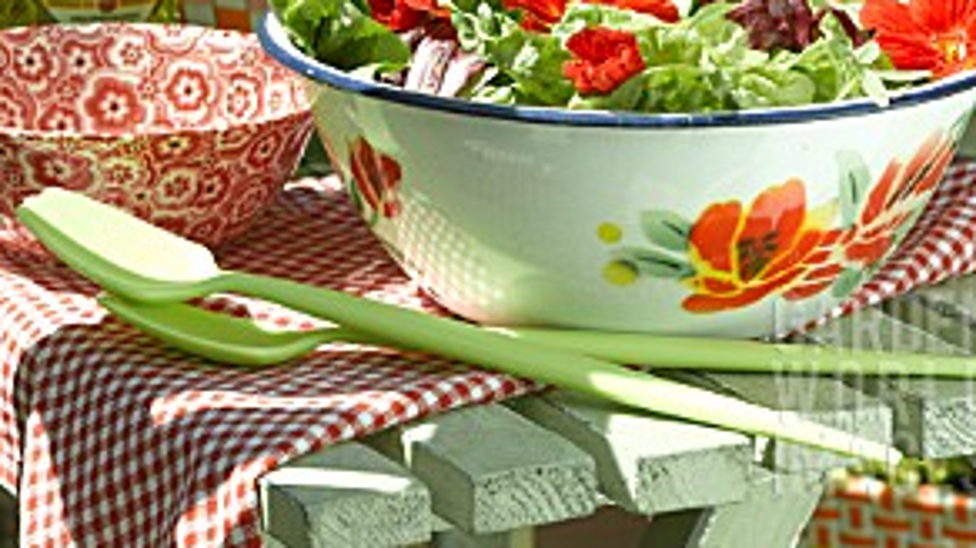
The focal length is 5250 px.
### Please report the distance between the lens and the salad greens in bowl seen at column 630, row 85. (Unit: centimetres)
I'd say 164.9 centimetres.

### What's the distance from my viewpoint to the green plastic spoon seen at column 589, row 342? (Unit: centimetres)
Looks like 166.9 centimetres.

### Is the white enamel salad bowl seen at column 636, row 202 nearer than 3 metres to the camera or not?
Yes

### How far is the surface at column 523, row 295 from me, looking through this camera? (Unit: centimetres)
Around 168.1 centimetres.

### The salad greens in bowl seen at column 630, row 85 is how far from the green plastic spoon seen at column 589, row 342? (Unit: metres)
That's roughly 0.086 metres.

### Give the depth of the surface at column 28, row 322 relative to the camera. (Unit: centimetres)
The depth is 171.5 centimetres.

